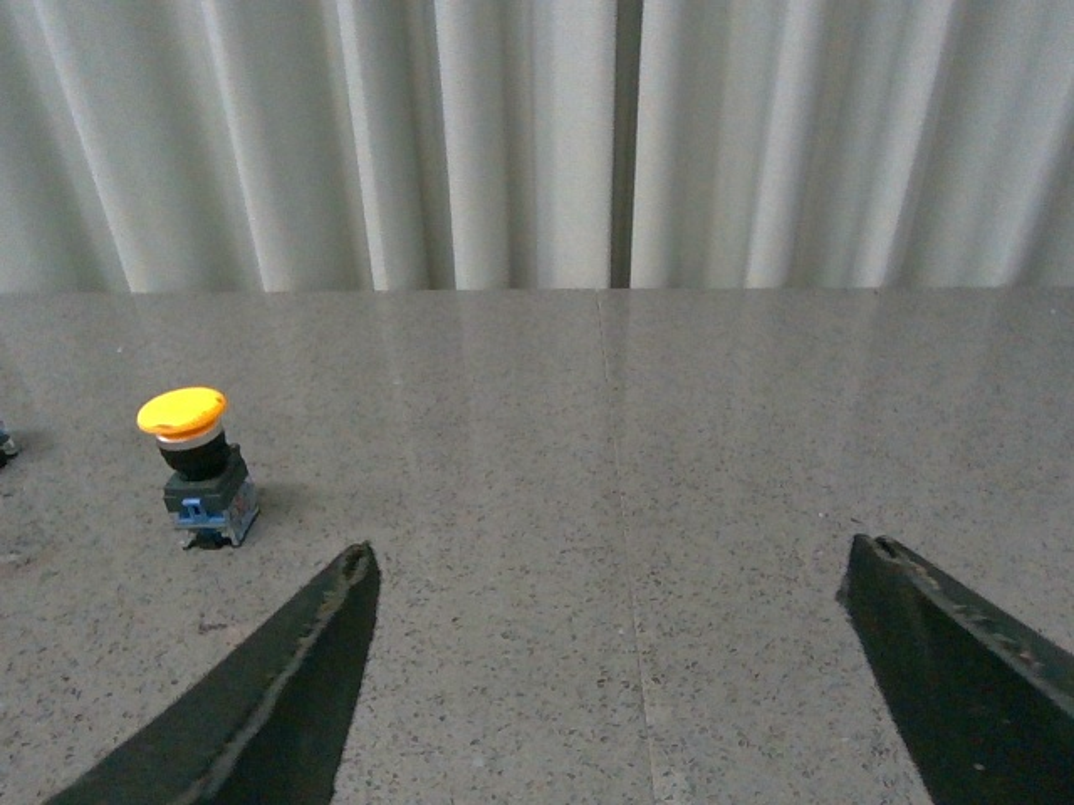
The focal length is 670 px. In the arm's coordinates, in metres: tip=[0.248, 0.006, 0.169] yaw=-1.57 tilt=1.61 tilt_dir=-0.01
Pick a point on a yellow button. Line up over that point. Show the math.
Yellow button: at (185, 411)
Going straight down, the gripper lands: below the picture
Error right in the picture ≈ -0.174 m
Error up in the picture ≈ 0.195 m
Picture right, in the arm's axes = (cos(yaw), sin(yaw)) = (cos(-1.57), sin(-1.57)) = (0.001, -1.000)
Picture up, in the arm's axes = (-sin(yaw), cos(yaw)) = (1.000, 0.001)
Move = error right · picture right + error up · picture up = -0.174 · (0.001, -1.000) + 0.195 · (1.000, 0.001) = (0.195, 0.174) m
Goal = tip + move = (0.248, 0.006) + (0.195, 0.174) = (0.443, 0.180) m
Distance to move = √(0.195² + 0.174²) = 0.261 m
Already lined up (within 0.02 m)? 0.261 ≥ 0.02, so no
